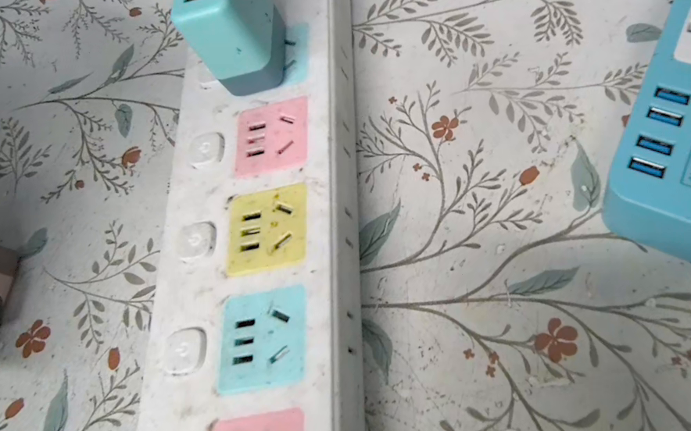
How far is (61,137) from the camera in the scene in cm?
34.0

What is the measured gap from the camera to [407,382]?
21.0 centimetres

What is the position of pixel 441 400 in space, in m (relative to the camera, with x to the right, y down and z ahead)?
(0.038, 0.067, 0.202)

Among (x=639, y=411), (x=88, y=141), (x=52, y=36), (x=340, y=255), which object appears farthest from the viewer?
(x=52, y=36)

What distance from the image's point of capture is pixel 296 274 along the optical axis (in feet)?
0.697

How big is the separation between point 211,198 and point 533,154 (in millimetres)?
141

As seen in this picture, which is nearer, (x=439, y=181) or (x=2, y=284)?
(x=439, y=181)

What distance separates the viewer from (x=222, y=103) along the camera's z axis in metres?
0.262

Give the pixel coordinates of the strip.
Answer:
(262, 311)

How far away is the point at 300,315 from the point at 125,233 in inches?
5.12

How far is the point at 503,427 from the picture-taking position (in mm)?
190

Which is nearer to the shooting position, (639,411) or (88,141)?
(639,411)

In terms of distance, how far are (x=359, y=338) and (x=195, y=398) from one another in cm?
6.2

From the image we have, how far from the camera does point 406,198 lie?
0.241 meters

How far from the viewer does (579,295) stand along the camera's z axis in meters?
0.195

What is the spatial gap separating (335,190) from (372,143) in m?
0.046

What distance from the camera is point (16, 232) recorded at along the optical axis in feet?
1.057

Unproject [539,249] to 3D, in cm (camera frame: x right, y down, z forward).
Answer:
(8.1, 1.3, 20.8)
